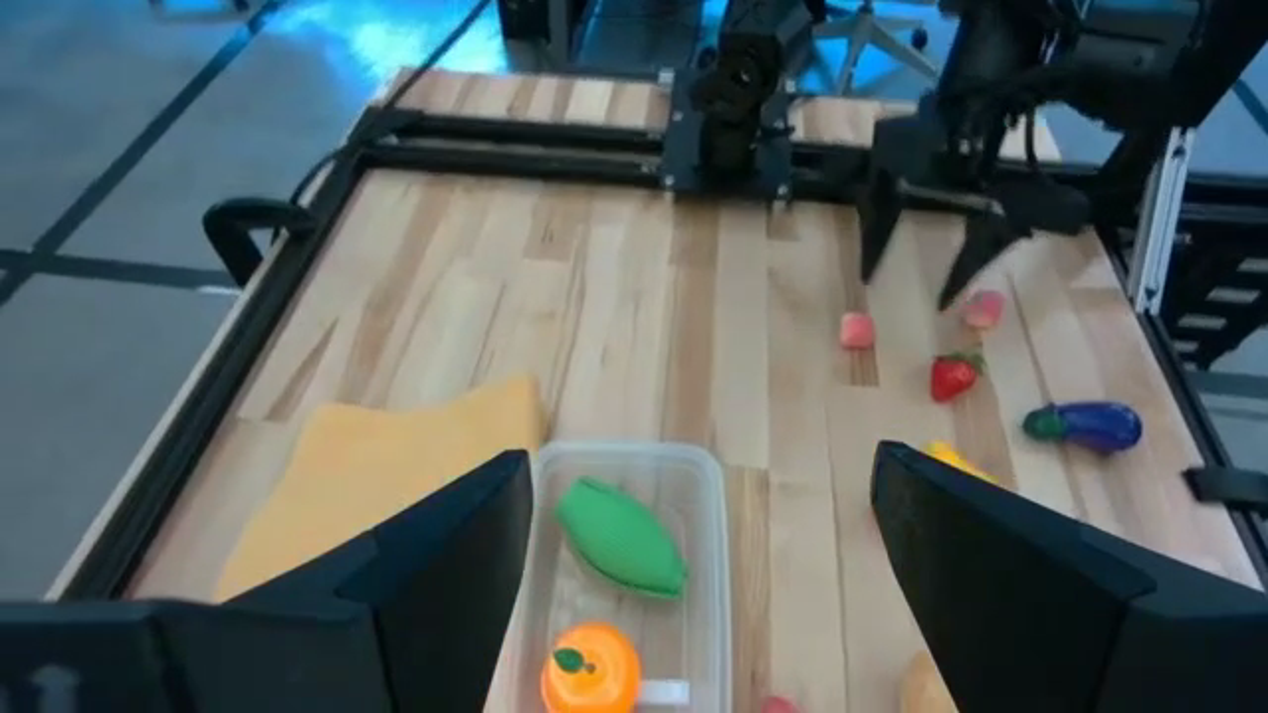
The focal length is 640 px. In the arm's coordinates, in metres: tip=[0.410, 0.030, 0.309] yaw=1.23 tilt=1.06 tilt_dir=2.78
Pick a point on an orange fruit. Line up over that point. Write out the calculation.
Orange fruit: pixel (591, 672)
Where the gripper would land: below the image
Gap right in the image ≈ -0.029 m
Gap up in the image ≈ 0.037 m
Image right, in the arm's axes = (cos(yaw), sin(yaw)) = (cos(1.23), sin(1.23)) = (0.334, 0.942)
Image up, in the arm's axes = (-sin(yaw), cos(yaw)) = (-0.942, 0.334)
Move = gap right · image right + gap up · image up = -0.029 · (0.334, 0.942) + 0.037 · (-0.942, 0.334) = (-0.045, -0.015) m
Goal = tip + move = (0.410, 0.030) + (-0.045, -0.015) = (0.365, 0.015) m
Length of the move = √((-0.045)² + (-0.015)²) = 0.047 m
Lined up before moving (within 0.02 m)? 0.047 ≥ 0.02, so no
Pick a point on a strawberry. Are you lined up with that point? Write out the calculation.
Strawberry: pixel (957, 367)
Where the gripper would land: below the image
Gap right in the image ≈ 0.235 m
Gap up in the image ≈ 0.252 m
Image right, in the arm's axes = (cos(yaw), sin(yaw)) = (cos(1.23), sin(1.23)) = (0.334, 0.942)
Image up, in the arm's axes = (-sin(yaw), cos(yaw)) = (-0.942, 0.334)
Move = gap right · image right + gap up · image up = 0.235 · (0.334, 0.942) + 0.252 · (-0.942, 0.334) = (-0.159, 0.306) m
Goal = tip + move = (0.410, 0.030) + (-0.159, 0.306) = (0.251, 0.336) m
Length of the move = √((-0.159)² + 0.306²) = 0.345 m
Lined up (within 0.02 m)? 0.345 ≥ 0.02, so no
